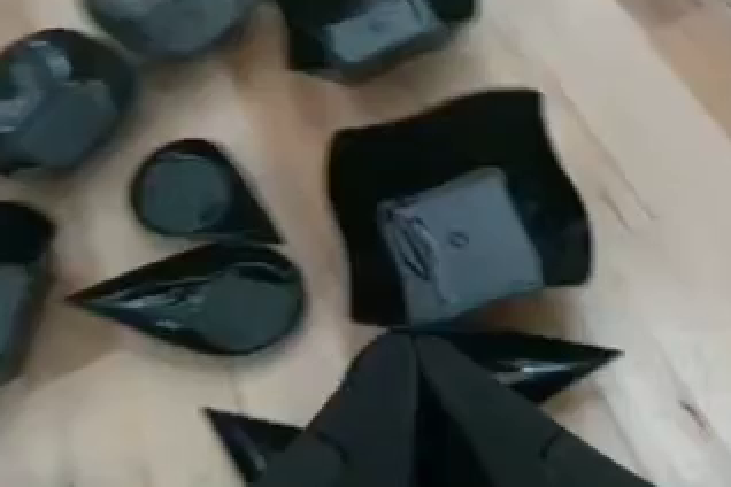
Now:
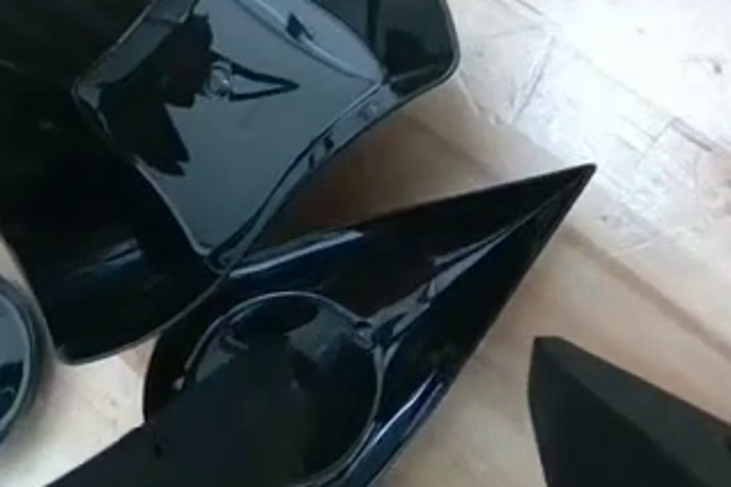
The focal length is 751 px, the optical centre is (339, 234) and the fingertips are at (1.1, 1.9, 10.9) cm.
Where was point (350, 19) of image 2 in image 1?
[538, 244]
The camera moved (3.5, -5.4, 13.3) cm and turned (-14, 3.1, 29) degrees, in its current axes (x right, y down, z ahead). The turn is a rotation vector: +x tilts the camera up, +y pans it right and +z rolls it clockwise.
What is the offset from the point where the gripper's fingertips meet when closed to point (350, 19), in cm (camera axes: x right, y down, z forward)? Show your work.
Same point in image 1: (538, 244)
Lens distortion: small
With the camera's turn undone = (538, 244) rotated by (14, -3.1, -29) degrees = (437, -26)
Parallax in x = 437 - 350 = 87 px
Pixels from centre = 437 - 339 = 98 px
Depth = (focal length · move right - pixels from centre · move ahead) / parallax = (751 · 3.5 - 98 · 13.3) / 87 = (2628.5 - 1303.4) / 87 = 1325.1 / 87 = 15.2 cm
Right of the camera = (x - centre x) · depth / focal length = (350 - 339) · 15.2 / 751 = 0.2 cm
Down from the camera = (y - centre y) · depth / focal length = (19 - 234) · 15.2 / 751 = -4.4 cm
Offset = (right, down, depth) - fingertips = (0.2, -4.4, 15.2) - (1.1, 1.9, 10.9) = (-0.9, -6.3, 4.3) cm
Between the fingers? no
